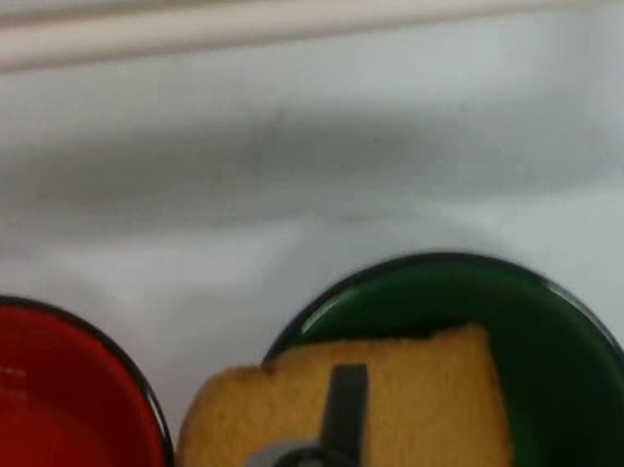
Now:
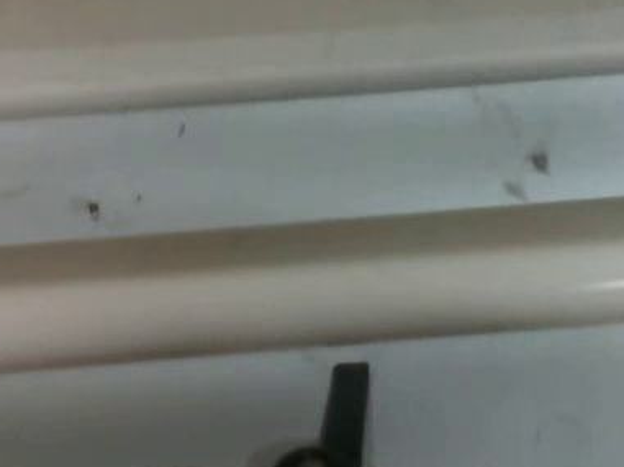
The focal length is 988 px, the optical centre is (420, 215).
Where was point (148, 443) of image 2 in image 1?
[143, 164]
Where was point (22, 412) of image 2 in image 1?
[67, 148]
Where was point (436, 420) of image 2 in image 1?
[313, 147]
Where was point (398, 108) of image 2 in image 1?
out of view
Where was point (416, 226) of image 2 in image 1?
out of view
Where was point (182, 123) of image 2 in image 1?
out of view
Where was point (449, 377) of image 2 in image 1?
[321, 123]
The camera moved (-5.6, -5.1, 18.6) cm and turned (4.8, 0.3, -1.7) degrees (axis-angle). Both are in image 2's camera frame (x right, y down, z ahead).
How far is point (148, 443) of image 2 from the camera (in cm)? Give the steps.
In image 1: (143, 164)
Lens distortion: small
Without the rotation = (143, 164) rotated by (-4.8, -0.3, 1.7) degrees = (138, 239)
Shift in y = 239 - 443 = -204 px
Pixels from centre = 239 - 215 = 24 px
Depth = (focal length * move down - pixels from centre * move ahead) / shift = (988 * (-5.1) - 24 * 18.6) / (-204) = (-5038.8 - 446.4) / (-204) = -5485.2 / (-204) = 26.9 cm
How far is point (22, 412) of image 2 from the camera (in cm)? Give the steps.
In image 1: (67, 148)
Lens distortion: small
Without the rotation = (67, 148) rotated by (-4.8, -0.3, 1.7) degrees = (63, 220)
Shift in y = 220 - 412 = -192 px
Pixels from centre = 220 - 215 = 5 px
Depth = (focal length * move down - pixels from centre * move ahead) / shift = (988 * (-5.1) - 5 * 18.6) / (-192) = (-5038.8 - 93) / (-192) = -5131.8 / (-192) = 26.7 cm
